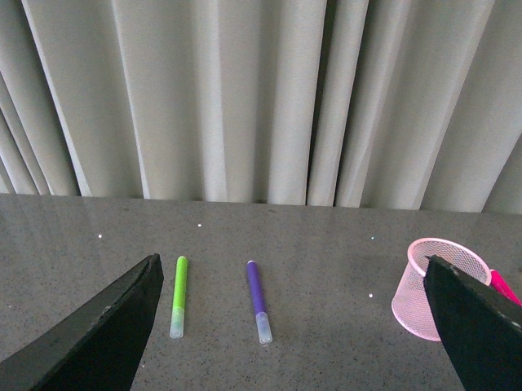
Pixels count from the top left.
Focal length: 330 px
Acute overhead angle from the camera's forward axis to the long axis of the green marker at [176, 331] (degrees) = 10
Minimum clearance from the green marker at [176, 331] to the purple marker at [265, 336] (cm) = 9
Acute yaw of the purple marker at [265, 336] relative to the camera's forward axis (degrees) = 11
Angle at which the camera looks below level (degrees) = 30
